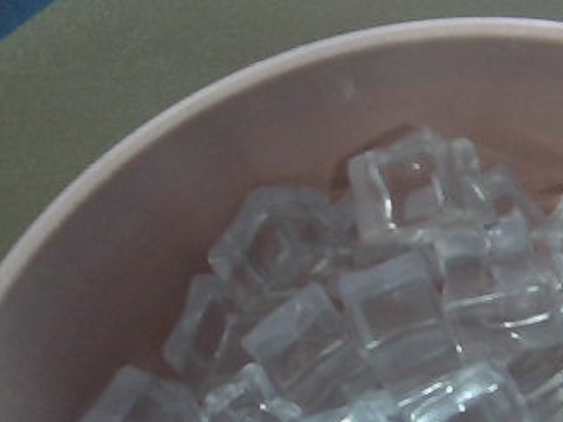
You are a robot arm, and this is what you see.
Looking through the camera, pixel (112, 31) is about 249 millimeters away.
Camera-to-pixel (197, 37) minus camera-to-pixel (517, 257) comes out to 73 millimeters.
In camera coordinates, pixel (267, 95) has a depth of 146 millimeters.
